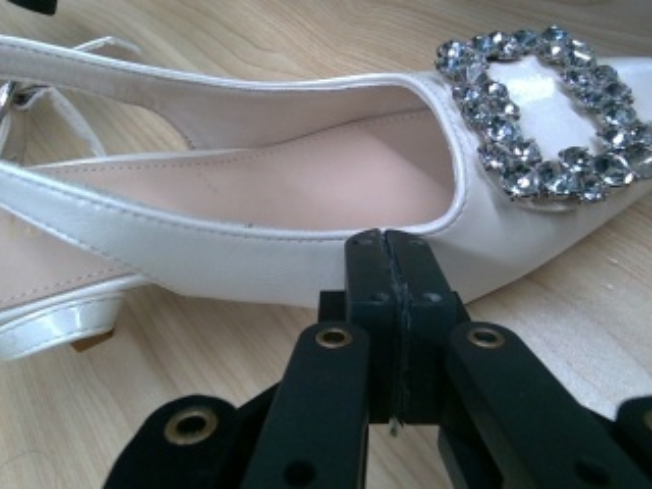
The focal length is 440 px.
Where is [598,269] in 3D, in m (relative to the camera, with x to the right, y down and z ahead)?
(0.077, 0.007, 0.121)

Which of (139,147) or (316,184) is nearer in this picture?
(316,184)

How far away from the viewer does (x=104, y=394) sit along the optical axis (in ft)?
0.518

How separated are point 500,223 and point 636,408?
0.189 feet

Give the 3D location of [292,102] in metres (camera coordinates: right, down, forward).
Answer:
(-0.009, -0.039, 0.123)

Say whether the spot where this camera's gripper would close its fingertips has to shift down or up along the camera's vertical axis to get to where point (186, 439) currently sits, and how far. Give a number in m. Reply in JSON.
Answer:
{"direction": "down", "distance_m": 0.018}

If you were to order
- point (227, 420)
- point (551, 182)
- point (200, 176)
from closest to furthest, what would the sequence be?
point (227, 420), point (551, 182), point (200, 176)

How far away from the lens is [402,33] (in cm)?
18.9

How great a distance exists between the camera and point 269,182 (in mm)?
141

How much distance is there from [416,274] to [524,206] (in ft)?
0.140

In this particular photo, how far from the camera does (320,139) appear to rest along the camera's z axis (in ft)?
0.474

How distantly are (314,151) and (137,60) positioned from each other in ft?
0.525

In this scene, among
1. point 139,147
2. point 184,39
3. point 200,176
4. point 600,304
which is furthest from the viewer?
point 184,39

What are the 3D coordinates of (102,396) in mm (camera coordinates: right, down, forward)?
(-78, 53, 158)

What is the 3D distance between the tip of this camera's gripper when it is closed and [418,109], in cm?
5.1

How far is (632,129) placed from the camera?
96 millimetres

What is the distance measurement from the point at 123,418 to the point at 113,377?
16mm

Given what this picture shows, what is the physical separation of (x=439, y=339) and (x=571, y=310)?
6.7 centimetres

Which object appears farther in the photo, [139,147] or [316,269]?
[139,147]

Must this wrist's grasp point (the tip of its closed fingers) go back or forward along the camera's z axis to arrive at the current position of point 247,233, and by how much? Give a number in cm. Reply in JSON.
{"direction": "back", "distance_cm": 2.2}

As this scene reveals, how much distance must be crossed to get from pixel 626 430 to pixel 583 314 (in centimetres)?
7.3

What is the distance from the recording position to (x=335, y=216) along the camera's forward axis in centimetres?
13.3

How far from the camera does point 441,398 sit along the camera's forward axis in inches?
3.00

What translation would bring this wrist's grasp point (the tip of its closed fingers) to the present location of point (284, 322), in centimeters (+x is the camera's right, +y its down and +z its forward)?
(-2.8, 1.9, 3.5)

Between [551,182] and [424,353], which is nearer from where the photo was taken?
[424,353]

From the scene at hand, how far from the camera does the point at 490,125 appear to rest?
103 mm

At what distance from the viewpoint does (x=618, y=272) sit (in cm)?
11.9
